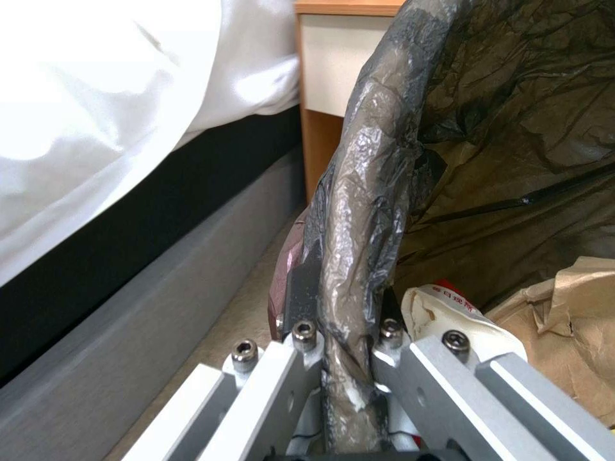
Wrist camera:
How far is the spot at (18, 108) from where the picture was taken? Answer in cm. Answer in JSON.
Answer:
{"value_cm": 30.4}
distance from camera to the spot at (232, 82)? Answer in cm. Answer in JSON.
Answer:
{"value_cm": 50.3}
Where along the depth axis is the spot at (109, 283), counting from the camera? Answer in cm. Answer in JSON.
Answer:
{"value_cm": 45.2}
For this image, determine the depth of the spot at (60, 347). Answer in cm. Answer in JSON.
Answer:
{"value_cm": 41.8}
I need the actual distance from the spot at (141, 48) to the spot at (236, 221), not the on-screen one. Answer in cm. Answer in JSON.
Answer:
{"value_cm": 32.8}
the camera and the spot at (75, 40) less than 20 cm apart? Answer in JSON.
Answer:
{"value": false}
